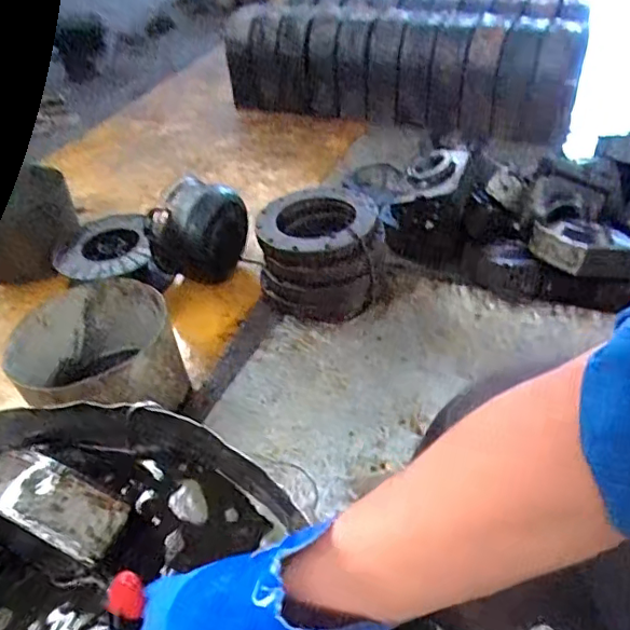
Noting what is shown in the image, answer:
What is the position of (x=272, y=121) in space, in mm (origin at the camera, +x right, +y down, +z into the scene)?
(-145, -659, 2045)

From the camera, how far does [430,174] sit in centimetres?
133.3

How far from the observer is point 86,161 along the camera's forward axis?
1836mm

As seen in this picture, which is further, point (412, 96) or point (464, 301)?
point (412, 96)

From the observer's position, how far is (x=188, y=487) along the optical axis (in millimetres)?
587

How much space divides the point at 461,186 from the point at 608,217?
33.1 centimetres

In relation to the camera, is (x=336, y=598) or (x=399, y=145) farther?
(x=399, y=145)

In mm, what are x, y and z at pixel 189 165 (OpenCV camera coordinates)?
(-381, -453, 1824)

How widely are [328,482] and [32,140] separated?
71.09 inches

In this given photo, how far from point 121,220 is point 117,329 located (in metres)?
0.390

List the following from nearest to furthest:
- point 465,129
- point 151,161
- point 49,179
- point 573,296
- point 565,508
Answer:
point 565,508 → point 573,296 → point 49,179 → point 151,161 → point 465,129

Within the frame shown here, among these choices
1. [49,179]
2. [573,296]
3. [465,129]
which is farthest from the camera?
[465,129]

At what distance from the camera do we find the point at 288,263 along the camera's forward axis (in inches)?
45.48

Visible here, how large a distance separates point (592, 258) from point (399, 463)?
0.580 m

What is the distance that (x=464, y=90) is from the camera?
1861mm

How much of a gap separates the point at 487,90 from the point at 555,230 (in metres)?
0.874

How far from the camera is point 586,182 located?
4.363 ft

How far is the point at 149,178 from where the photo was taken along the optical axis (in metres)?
1.702

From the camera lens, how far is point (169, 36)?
8.307 ft

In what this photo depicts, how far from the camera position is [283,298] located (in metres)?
1.209

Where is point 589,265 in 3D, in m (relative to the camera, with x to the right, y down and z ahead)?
(0.542, -0.097, 1.187)

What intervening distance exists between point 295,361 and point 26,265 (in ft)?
2.423
